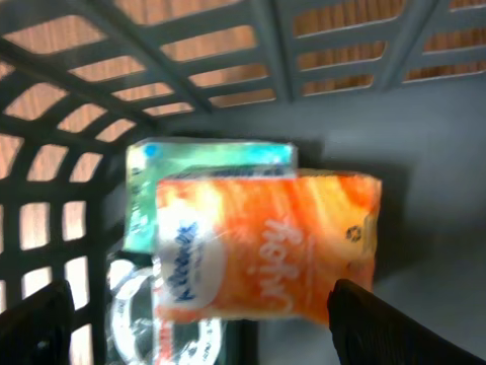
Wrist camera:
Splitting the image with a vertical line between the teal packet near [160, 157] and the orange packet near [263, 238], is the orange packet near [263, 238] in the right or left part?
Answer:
right
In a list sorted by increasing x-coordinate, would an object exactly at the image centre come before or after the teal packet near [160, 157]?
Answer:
after
